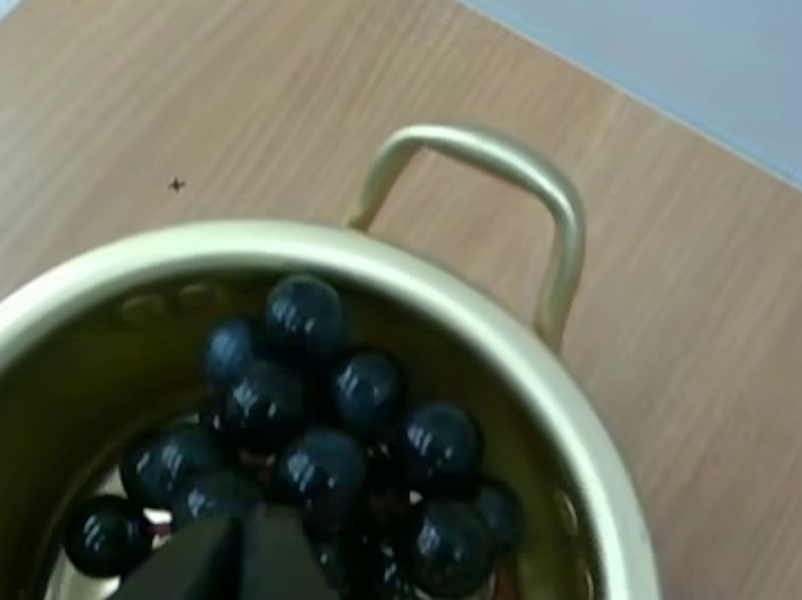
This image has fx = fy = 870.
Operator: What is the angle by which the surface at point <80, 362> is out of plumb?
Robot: Roughly 14°
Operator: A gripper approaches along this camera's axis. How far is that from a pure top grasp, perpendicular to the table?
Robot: Roughly 23°
